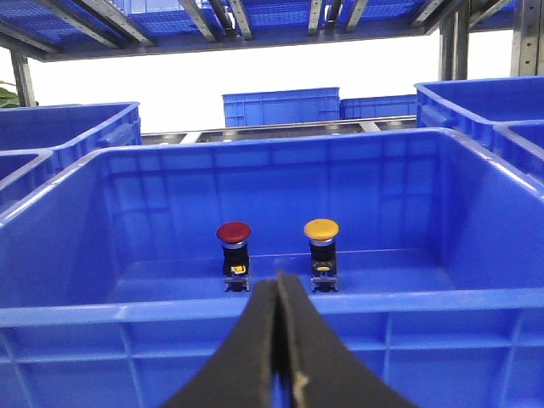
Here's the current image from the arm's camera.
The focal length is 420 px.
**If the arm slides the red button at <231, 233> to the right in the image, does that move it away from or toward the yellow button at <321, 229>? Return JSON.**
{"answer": "toward"}

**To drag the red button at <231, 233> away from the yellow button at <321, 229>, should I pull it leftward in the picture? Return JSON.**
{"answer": "yes"}

